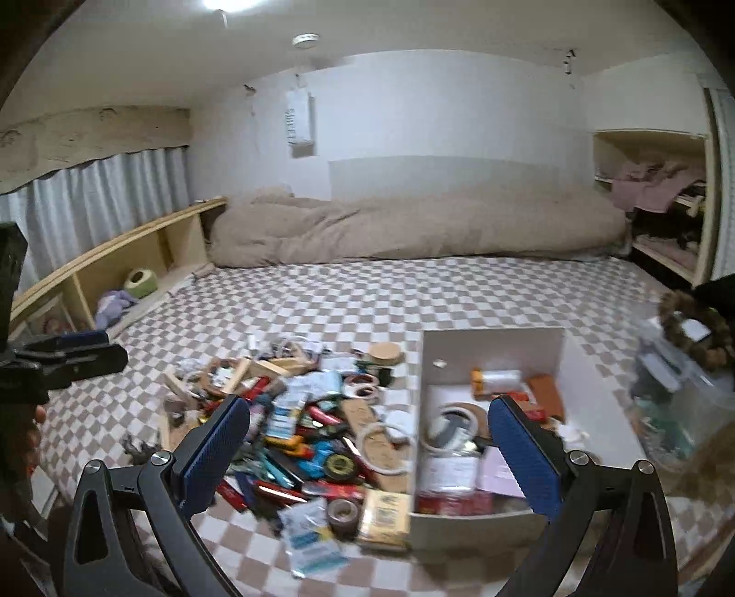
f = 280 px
- Estimate the camera's range to the spot at (567, 420). Use centimetres. Digits only.
= 35.6
- What is the range offset of the spot at (470, 184) behind the spot at (581, 280) (centimetres)? Digits only.
= 41.1
- Give me the depth of the spot at (392, 364). Use centimetres. Digits only.
= 55.8
- Depth of the spot at (143, 260) from the viewer (centimetres)? Digits only.
= 99.6
- The spot at (143, 260) is how far from the spot at (470, 184) (centimetres)? Digits only.
= 159.6
- For this image, is the spot at (444, 311) less than 35 cm away from the camera?
= no
